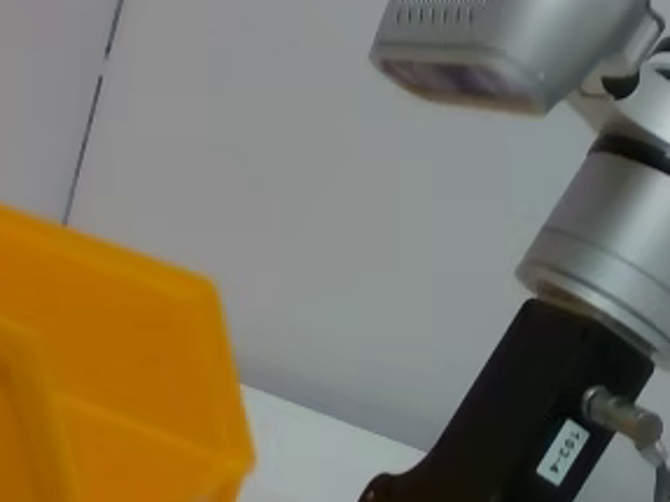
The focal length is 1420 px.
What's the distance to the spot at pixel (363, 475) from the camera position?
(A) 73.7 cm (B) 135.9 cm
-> (A)
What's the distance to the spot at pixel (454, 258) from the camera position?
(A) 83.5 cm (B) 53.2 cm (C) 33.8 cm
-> (A)
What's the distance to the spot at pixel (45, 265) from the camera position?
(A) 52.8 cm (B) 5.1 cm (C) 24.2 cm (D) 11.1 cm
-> (A)
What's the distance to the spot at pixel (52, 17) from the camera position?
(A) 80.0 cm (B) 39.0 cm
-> (A)
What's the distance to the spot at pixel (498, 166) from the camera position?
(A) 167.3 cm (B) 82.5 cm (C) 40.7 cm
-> (B)
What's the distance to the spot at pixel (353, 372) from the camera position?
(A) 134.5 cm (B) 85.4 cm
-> (B)
